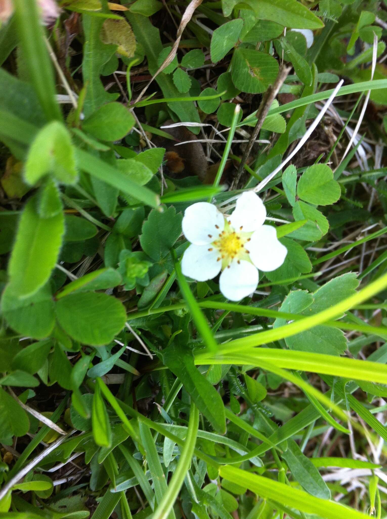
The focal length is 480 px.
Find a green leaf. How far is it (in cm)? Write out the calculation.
Position in the image: (162, 79)
Edge pixels: (129, 11), (195, 133)
Size in the image = √((195 − 129)² + (133 − 11)²) = 139 px
Physical size ≈ 3.1 cm
Distance from the camera = focal length × physical size ÷ size in the image = 480 × 3.1 ÷ 139 = 10.7 cm
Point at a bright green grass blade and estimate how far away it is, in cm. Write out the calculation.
Position in the image: (195, 309)
Edge pixels: (172, 251), (213, 353)
Size in the image = √((213 − 172)² + (353 − 251)²) = 110 px
Physical size ≈ 1.8 cm
Distance from the camera = focal length × physical size ÷ size in the image = 480 × 1.8 ÷ 110 = 7.9 cm
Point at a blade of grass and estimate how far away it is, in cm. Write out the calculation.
Position in the image: (115, 178)
Edge pixels: (76, 155), (158, 204)
Size in the image = √((158 − 76)² + (204 − 155)²) = 96 px
Physical size ≈ 1.5 cm
Distance from the camera = focal length × physical size ÷ size in the image = 480 × 1.5 ÷ 96 = 7.5 cm
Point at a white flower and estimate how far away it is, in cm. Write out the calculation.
Position in the image: (231, 245)
Edge pixels: (183, 231), (283, 261)
Size in the image = √((283 − 183)² + (261 − 231)²) = 104 px
Physical size ≈ 2.0 cm
Distance from the camera = focal length × physical size ÷ size in the image = 480 × 2.0 ÷ 104 = 9.2 cm
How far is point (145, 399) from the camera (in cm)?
11.2
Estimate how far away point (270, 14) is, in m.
0.10
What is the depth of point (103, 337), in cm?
8.0
